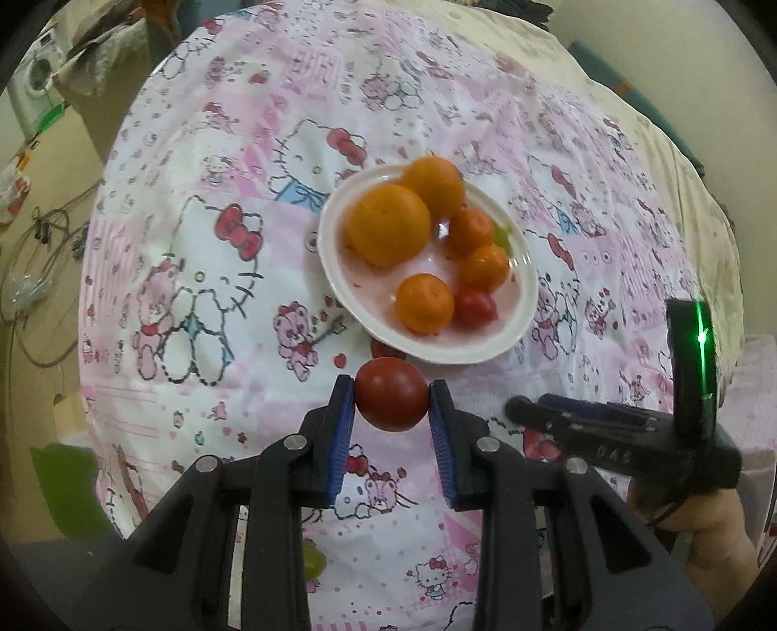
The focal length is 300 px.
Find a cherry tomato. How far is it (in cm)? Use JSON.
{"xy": [391, 399], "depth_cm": 10.9}
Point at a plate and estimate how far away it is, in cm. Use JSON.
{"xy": [527, 311], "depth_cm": 24.0}
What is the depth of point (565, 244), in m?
0.307
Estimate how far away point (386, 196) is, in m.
0.209
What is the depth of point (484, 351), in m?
0.214
